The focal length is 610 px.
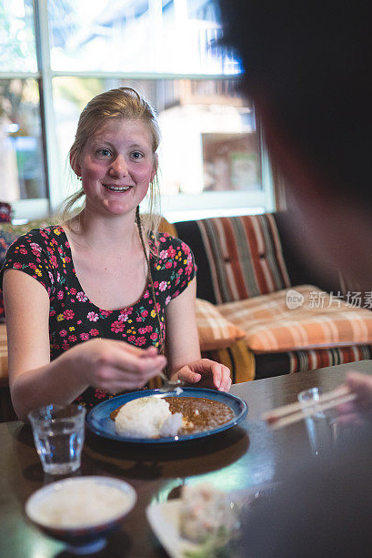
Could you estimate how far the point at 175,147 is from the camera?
369 centimetres

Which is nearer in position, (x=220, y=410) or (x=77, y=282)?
(x=220, y=410)

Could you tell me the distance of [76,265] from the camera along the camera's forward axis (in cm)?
149

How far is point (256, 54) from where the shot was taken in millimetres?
289

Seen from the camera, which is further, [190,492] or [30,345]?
[30,345]

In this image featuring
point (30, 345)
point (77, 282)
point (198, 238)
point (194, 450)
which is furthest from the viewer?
point (198, 238)

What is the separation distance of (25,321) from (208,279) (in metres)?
1.93

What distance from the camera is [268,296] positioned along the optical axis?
3162 mm

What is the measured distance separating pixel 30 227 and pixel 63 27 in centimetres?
129

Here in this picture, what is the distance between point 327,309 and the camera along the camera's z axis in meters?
2.65

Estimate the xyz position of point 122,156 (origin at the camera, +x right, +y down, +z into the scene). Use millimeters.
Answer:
(-154, -297, 1483)

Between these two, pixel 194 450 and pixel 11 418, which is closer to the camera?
pixel 194 450

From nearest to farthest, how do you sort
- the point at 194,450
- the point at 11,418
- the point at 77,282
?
the point at 194,450 < the point at 77,282 < the point at 11,418

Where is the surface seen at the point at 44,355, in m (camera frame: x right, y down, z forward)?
(-0.29, 0.15, 1.23)

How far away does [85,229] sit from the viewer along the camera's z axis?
1.56m

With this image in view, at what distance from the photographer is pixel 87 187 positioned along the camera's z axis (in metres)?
1.49

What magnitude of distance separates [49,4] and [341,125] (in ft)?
11.5

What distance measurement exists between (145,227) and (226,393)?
0.66 metres

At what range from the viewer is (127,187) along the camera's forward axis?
4.86 feet

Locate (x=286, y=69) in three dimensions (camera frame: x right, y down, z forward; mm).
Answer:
(46, -97, 285)

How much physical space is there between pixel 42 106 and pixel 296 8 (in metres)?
3.33

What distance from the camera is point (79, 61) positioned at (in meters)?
3.47

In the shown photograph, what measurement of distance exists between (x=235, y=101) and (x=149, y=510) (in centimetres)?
52
